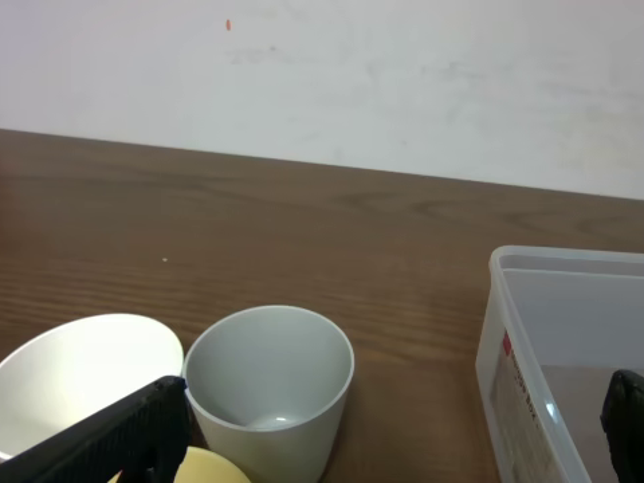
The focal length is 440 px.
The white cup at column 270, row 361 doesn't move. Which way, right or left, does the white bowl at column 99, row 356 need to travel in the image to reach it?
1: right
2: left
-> 1: right
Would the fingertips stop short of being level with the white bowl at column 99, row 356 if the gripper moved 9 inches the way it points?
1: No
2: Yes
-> 1: No
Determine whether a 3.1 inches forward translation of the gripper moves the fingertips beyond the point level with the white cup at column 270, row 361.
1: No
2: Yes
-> 1: No
